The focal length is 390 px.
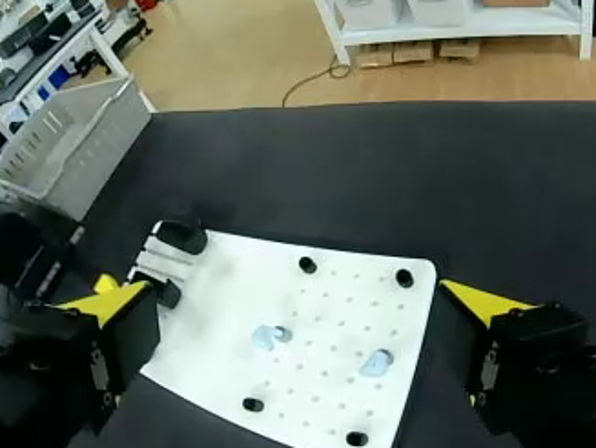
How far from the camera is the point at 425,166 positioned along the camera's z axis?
327 millimetres

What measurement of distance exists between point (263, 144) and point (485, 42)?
153.4 centimetres

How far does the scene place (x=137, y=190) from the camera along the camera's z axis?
19.11 inches

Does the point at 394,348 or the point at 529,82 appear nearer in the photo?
the point at 394,348

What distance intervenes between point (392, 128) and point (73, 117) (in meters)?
0.685

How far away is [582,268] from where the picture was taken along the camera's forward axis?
8.77 inches

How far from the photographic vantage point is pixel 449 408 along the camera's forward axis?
0.719 feet

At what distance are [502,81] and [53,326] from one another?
163.2 centimetres

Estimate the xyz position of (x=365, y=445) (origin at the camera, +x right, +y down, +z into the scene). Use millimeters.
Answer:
(42, 148, 222)

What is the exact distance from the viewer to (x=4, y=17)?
9.786 ft

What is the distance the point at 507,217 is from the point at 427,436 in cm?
17.3

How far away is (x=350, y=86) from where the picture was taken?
5.456 feet

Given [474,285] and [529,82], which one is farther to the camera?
[529,82]

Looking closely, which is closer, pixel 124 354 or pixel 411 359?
pixel 124 354

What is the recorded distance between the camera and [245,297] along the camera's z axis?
32.3 centimetres

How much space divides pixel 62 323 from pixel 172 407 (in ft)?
0.881

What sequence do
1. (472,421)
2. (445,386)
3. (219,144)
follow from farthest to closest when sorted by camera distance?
(219,144) → (445,386) → (472,421)

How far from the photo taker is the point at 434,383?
0.762 feet

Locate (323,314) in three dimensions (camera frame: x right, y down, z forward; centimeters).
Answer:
(1.9, 6.9, 28.8)

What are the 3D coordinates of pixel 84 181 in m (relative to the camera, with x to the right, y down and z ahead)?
(-0.306, -0.050, 0.493)

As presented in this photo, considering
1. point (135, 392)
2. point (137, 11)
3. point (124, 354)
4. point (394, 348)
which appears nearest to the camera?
point (124, 354)

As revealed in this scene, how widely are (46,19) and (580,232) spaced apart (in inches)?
98.94

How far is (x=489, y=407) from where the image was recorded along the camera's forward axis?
72 mm
